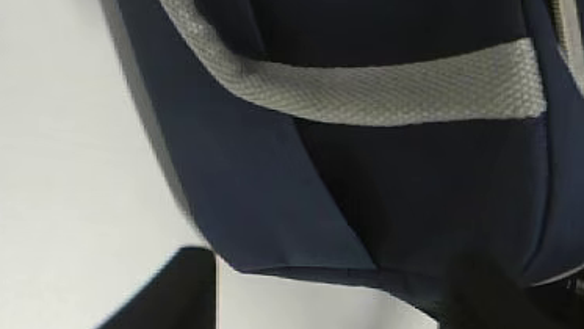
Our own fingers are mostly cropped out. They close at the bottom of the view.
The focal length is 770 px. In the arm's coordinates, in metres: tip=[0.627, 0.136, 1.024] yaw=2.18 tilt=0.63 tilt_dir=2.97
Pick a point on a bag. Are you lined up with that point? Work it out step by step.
Bag: at (425, 2)
Going straight down, the gripper lands at: (80, 230)
Gap right in the image ≈ 0.061 m
Gap up in the image ≈ 0.071 m
Image right, in the arm's axes = (cos(yaw), sin(yaw)) = (cos(2.18), sin(2.18)) = (-0.572, 0.820)
Image up, in the arm's axes = (-sin(yaw), cos(yaw)) = (-0.820, -0.572)
Move = gap right * image right + gap up * image up = 0.061 * (-0.572, 0.820) + 0.071 * (-0.820, -0.572) = (-0.093, 0.009) m
Goal = tip + move = (0.627, 0.136) + (-0.093, 0.009) = (0.534, 0.145) m
Length of the move = sqrt((-0.093)^2 + 0.009^2) = 0.093 m
Lined up (within 0.02 m)? 0.093 >= 0.02, so no
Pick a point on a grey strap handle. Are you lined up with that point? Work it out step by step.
Grey strap handle: at (453, 99)
Going straight down, the gripper lands at: (80, 230)
Gap right in the image ≈ 0.066 m
Gap up in the image ≈ 0.044 m
Image right, in the arm's axes = (cos(yaw), sin(yaw)) = (cos(2.18), sin(2.18)) = (-0.572, 0.820)
Image up, in the arm's axes = (-sin(yaw), cos(yaw)) = (-0.820, -0.572)
Move = gap right * image right + gap up * image up = 0.066 * (-0.572, 0.820) + 0.044 * (-0.820, -0.572) = (-0.074, 0.029) m
Goal = tip + move = (0.627, 0.136) + (-0.074, 0.029) = (0.553, 0.165) m
Length of the move = sqrt((-0.074)^2 + 0.029^2) = 0.079 m
Lined up (within 0.02 m)? 0.079 >= 0.02, so no
